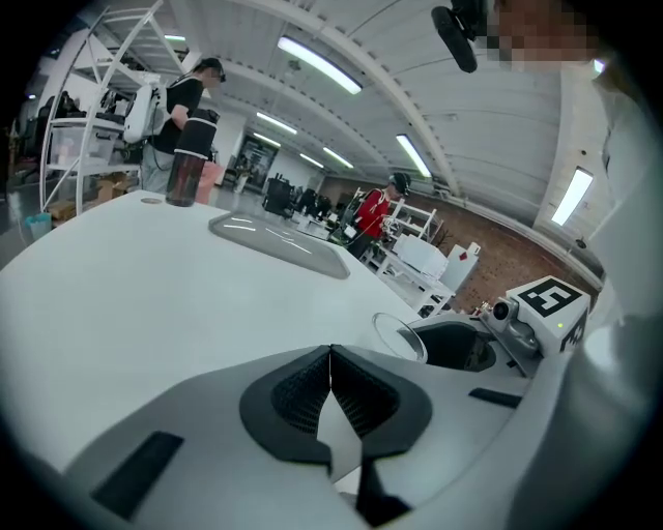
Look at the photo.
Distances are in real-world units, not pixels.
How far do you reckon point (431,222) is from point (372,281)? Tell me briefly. Straight line: 3.97 meters.
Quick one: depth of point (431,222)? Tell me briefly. Its depth is about 3.47 meters.
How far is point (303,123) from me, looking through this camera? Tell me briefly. Approximately 3.73 meters.
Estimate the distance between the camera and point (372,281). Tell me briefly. 0.51 meters from the camera.
